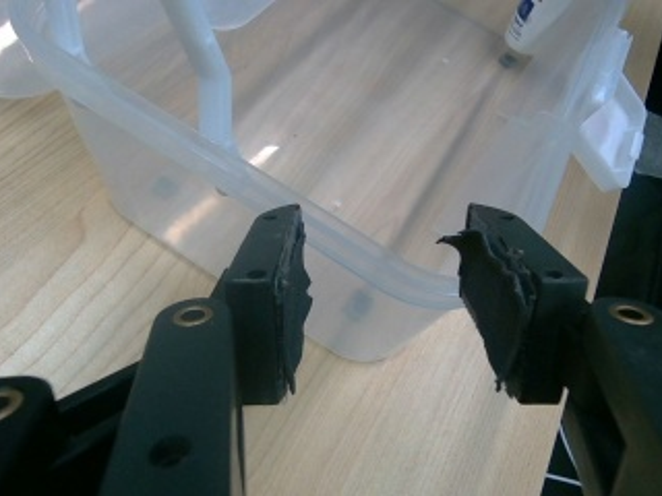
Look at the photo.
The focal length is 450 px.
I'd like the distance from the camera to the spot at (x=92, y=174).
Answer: roughly 0.238 m
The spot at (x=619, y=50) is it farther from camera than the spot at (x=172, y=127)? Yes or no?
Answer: yes
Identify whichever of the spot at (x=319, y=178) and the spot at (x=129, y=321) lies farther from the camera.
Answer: the spot at (x=319, y=178)
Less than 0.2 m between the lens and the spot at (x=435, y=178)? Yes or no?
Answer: no
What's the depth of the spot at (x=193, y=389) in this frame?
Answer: roughly 0.060 m
